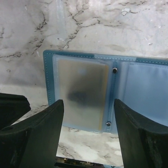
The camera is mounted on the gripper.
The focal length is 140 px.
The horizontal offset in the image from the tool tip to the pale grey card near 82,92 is 0.006 m left.
